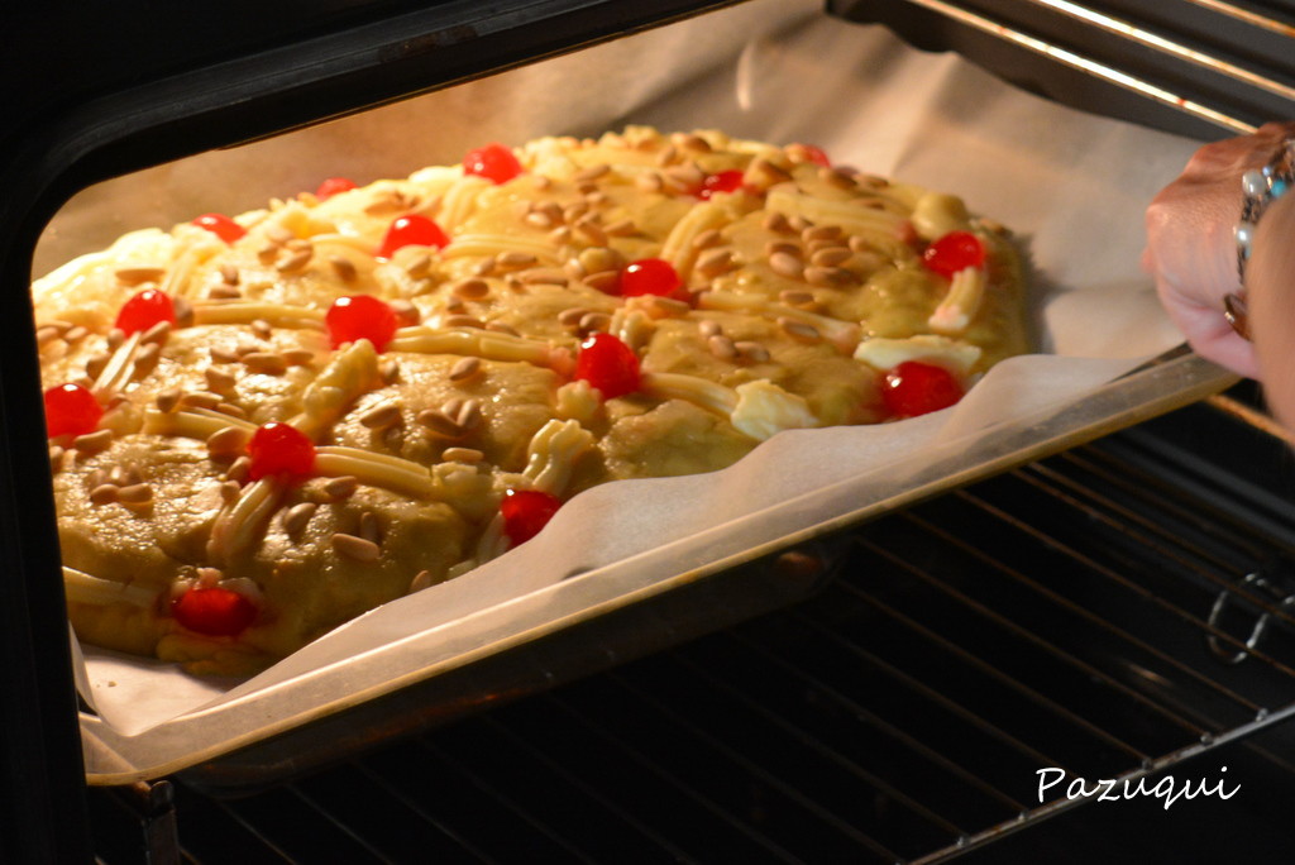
**Sanity check: how long is the red candied cherry at (x=214, y=611) really? Tell me briefly.**
Somewhere around 23 mm.

**Estimate how far from the lens the baked dough at (x=468, y=368) is. Tell me briefly.**
Estimated at 623 mm.

**What's the straight distance from the baked dough at (x=468, y=368) over to the red candied cherry at (x=214, y=611)? Tell me briefly.**
approx 116 mm

